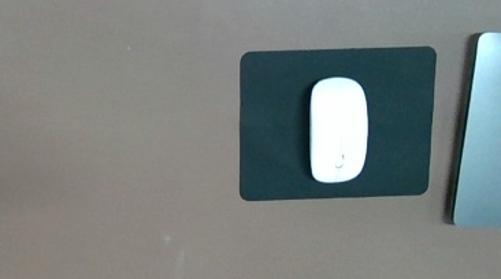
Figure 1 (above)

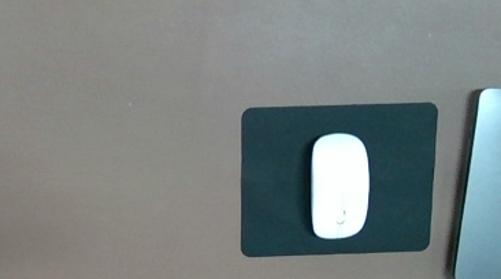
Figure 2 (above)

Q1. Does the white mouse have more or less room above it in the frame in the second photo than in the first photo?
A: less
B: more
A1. B

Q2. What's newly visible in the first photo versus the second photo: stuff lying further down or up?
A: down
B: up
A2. A

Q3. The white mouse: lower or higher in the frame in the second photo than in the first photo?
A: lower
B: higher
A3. A

